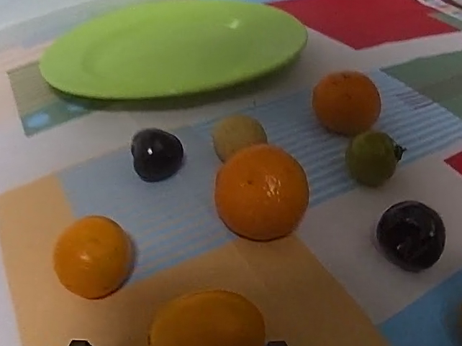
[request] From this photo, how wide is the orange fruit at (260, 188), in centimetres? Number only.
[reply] 4.0
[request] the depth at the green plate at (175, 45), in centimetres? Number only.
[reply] 35.6
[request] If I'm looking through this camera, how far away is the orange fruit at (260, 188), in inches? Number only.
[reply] 6.9
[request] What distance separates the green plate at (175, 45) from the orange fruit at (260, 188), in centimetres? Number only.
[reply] 23.6
